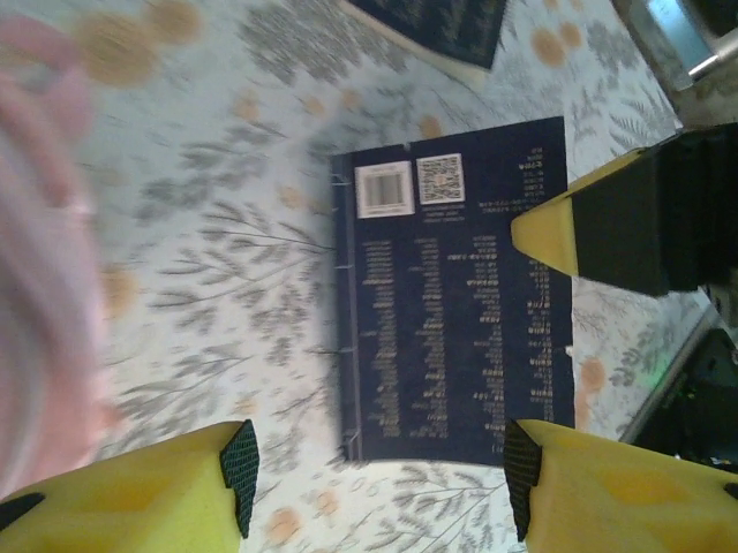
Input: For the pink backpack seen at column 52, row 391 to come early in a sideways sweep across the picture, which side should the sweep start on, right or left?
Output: left
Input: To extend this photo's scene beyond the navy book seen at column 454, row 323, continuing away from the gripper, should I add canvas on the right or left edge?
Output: right
